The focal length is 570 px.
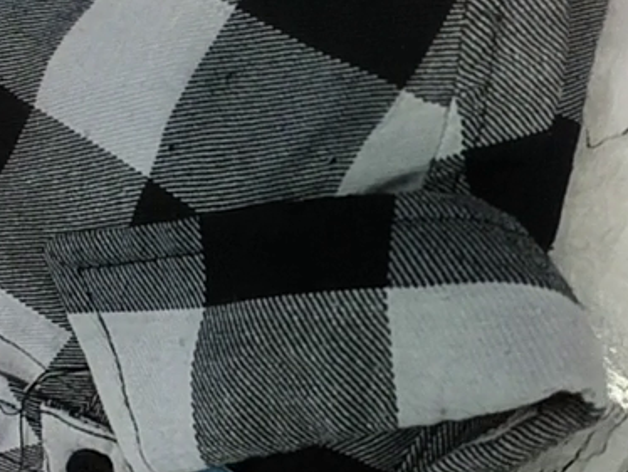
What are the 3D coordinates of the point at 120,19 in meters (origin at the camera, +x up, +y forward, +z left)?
(0.044, 0.108, 0.041)

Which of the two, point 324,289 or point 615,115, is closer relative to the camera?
point 324,289

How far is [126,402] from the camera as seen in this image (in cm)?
10.0

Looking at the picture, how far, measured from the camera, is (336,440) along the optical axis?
0.294ft

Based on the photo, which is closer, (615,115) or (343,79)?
(343,79)

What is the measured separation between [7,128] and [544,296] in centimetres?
11.4

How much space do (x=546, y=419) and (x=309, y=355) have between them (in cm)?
4.1

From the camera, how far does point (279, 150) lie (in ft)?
0.330

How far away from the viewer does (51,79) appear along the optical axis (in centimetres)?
11.2

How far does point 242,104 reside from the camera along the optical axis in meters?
0.101

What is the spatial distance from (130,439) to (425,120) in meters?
0.080

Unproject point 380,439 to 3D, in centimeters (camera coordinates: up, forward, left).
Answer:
(-3.6, 9.4, -1.1)

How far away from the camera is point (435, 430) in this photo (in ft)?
0.296

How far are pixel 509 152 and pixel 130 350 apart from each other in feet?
0.256

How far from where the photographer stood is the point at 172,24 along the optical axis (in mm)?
105

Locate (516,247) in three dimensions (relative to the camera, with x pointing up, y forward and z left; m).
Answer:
(-0.002, 0.088, -0.033)

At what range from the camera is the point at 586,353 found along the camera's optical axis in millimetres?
84

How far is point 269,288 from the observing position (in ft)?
0.309

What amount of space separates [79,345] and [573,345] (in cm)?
9.4

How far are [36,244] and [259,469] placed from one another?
6.4 cm

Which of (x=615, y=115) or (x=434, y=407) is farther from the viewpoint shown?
(x=615, y=115)
